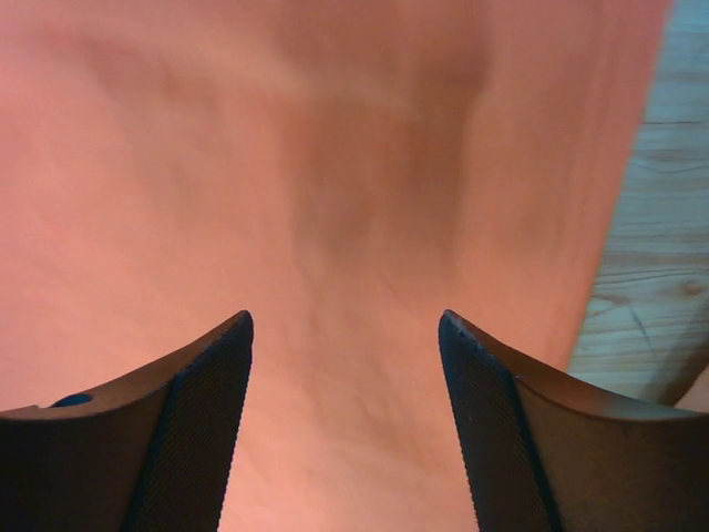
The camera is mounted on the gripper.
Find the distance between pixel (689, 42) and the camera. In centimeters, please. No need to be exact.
14 centimeters.
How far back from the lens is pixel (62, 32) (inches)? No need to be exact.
6 inches.
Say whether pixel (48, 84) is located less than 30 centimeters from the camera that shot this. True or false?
True.
